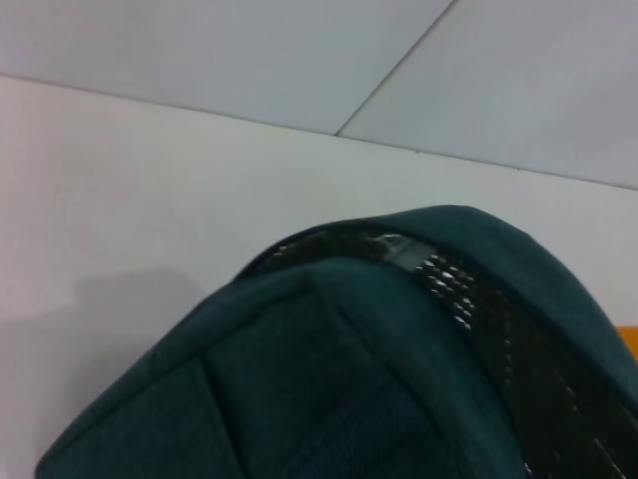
Operator: Looking at this photo, what's the depth of point (465, 109) in mm? Just the number.
Robot: 531
Operator: From where the camera stands, is point (579, 135) or point (357, 165) closer?
Robot: point (357, 165)
Operator: Along the viewing direction, how far away is point (26, 171) in mm? Just the number.
Robot: 356
Operator: What's the distance from my viewpoint to point (42, 337) in mm? Just the number.
Robot: 316
